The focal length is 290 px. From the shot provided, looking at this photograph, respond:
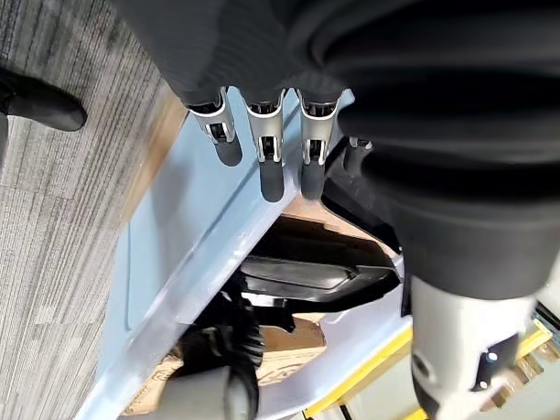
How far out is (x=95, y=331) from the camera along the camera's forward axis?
0.981 metres

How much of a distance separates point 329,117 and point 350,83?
0.064 meters

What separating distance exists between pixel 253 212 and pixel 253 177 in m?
0.022

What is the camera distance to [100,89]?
58.4 cm

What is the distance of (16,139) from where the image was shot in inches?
22.55

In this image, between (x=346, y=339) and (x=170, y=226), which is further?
(x=346, y=339)

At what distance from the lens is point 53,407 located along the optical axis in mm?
1120

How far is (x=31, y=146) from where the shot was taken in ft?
1.939

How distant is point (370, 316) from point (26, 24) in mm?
797

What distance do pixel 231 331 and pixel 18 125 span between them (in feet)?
2.036

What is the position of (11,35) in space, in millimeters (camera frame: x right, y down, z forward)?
(-436, -284, 481)

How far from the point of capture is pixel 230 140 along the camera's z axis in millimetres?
142

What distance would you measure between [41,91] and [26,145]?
13.2 centimetres

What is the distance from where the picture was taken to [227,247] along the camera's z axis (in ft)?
0.635

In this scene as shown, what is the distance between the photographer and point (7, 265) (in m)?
0.716

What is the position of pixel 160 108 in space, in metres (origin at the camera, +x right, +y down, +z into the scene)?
(-0.263, -0.224, 0.653)

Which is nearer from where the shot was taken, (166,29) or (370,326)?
(166,29)

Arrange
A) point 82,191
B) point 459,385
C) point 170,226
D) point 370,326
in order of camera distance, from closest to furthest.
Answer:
point 459,385 < point 170,226 < point 370,326 < point 82,191

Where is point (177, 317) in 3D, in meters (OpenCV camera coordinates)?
(-0.079, 0.083, 0.220)

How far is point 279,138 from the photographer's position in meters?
0.138

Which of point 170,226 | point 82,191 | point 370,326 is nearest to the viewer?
point 170,226

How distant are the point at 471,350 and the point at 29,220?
34.30 inches

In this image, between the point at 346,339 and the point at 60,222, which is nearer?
the point at 346,339
